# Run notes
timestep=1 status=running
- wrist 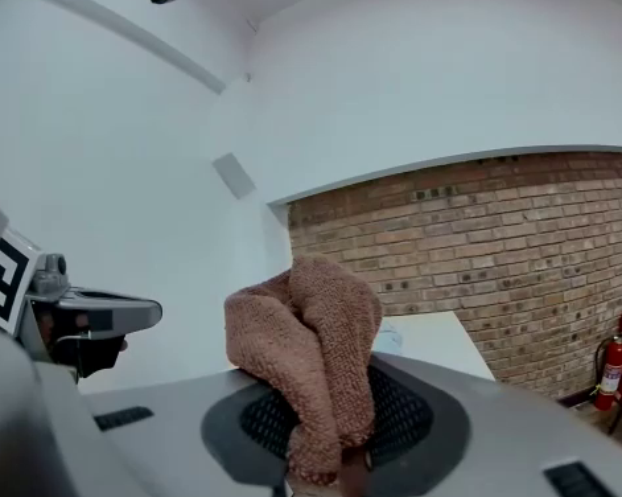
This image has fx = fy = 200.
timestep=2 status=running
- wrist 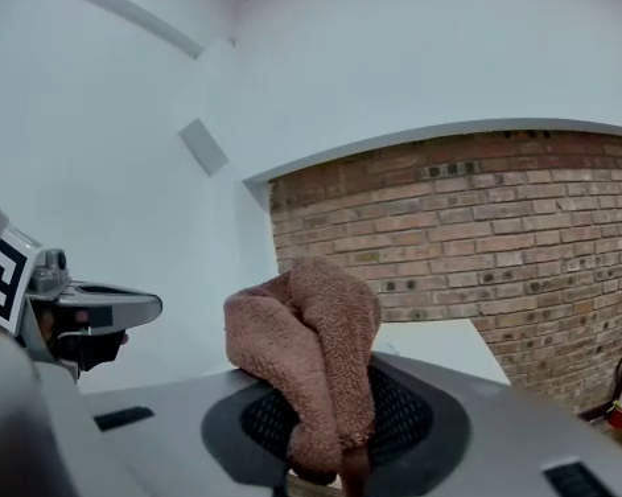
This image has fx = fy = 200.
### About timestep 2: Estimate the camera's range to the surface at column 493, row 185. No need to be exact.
approximately 0.55 m

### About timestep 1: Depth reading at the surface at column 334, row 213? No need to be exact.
approximately 1.08 m

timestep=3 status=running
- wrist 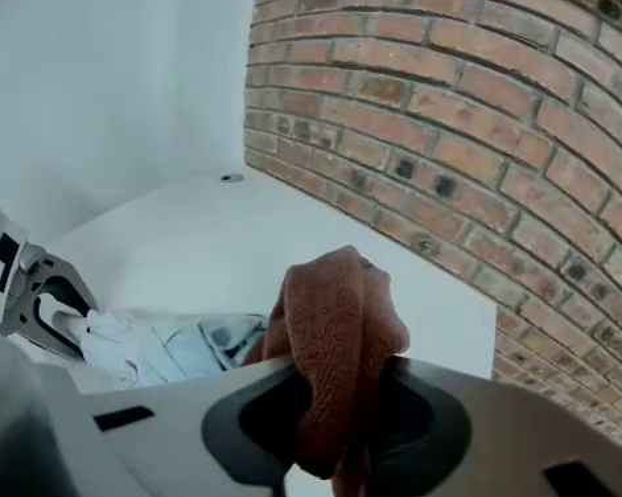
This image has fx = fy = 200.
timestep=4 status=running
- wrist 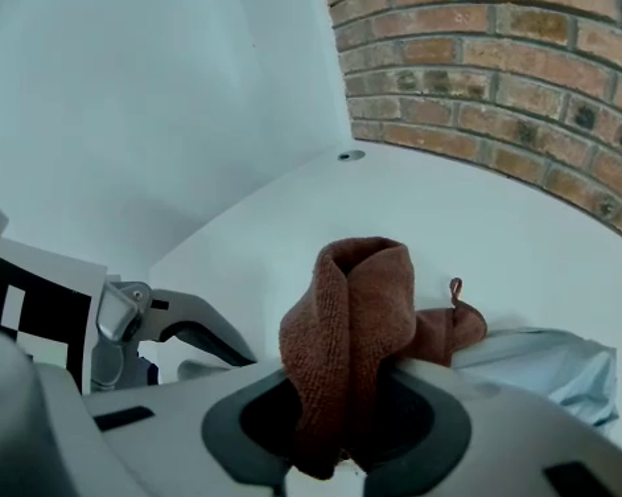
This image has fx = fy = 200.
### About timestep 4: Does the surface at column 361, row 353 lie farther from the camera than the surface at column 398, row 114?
nope

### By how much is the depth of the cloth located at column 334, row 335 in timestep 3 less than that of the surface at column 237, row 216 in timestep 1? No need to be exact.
1.04 m

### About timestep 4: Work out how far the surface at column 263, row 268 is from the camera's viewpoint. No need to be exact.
approximately 0.28 m

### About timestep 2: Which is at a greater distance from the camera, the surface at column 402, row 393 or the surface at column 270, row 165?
the surface at column 270, row 165

